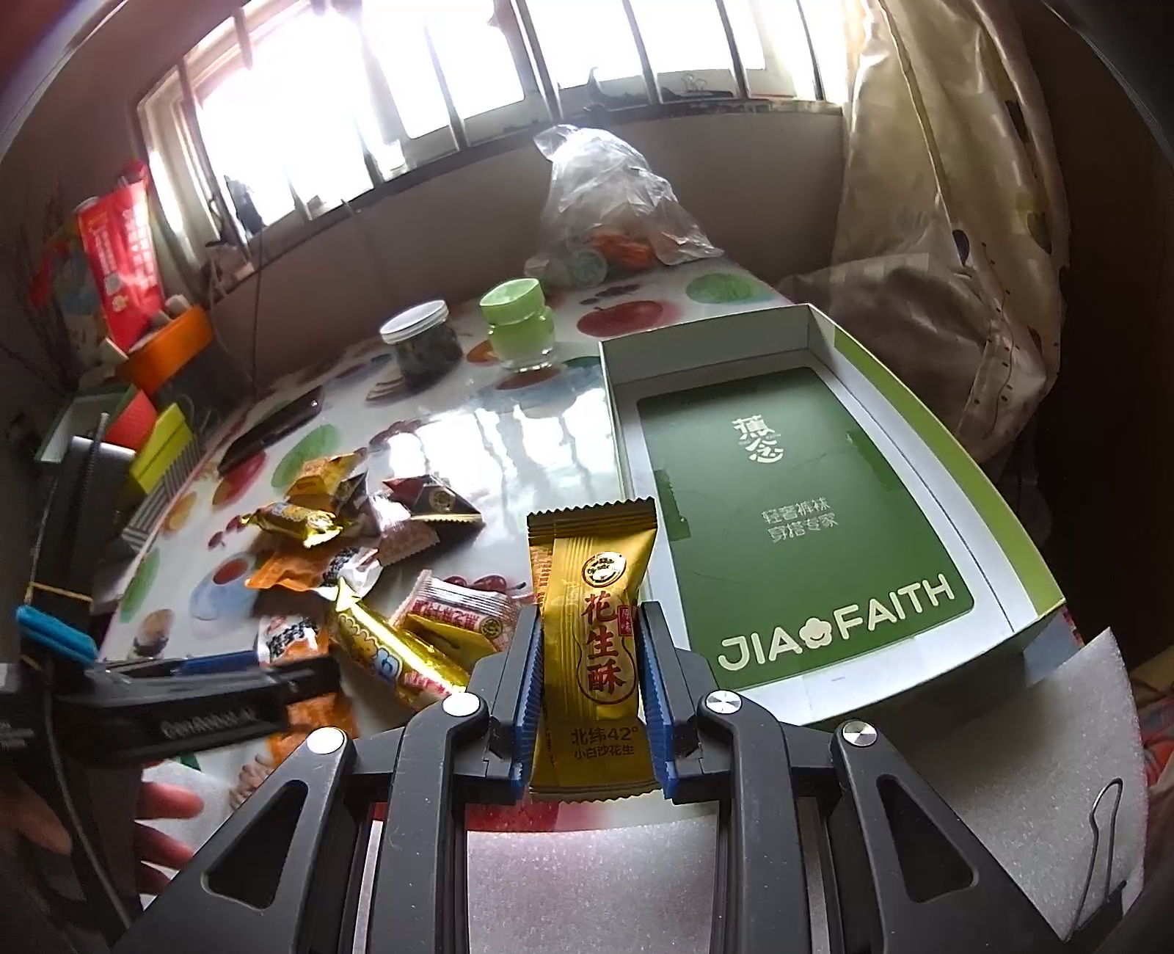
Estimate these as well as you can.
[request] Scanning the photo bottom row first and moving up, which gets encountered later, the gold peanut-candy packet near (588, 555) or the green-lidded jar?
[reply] the green-lidded jar
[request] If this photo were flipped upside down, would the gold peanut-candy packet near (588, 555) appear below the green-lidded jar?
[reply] no
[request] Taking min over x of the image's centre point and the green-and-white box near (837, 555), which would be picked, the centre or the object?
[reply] the centre
